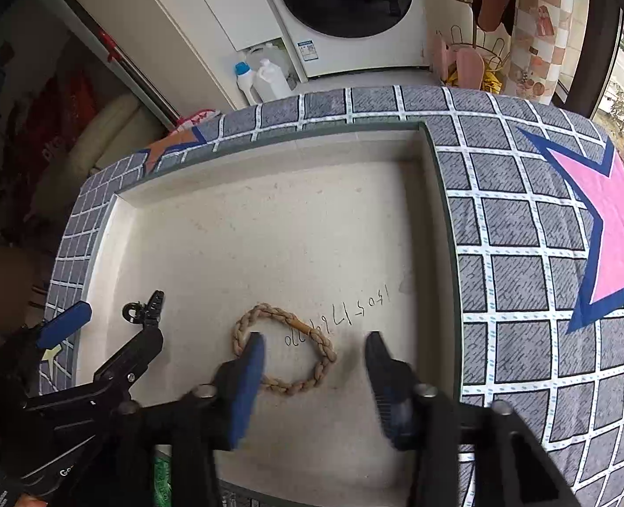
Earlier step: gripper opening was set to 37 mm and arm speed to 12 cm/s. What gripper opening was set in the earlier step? 37 mm
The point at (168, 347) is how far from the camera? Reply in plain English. Measured from the camera, the point at (168, 347) is 17.0cm away.
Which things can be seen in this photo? A braided loop in a shallow box, a checked cloth with stars, black gripper parts, a white front-loading machine and white bottles.
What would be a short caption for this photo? Gripper reaching toward a braided loop
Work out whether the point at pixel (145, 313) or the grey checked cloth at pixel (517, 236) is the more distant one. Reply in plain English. Ranking the point at pixel (145, 313) and the grey checked cloth at pixel (517, 236) by depth, the farther comes out as the point at pixel (145, 313).
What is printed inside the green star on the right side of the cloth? The star on the right is pink with a blue border, not green, and nothing is printed inside it.
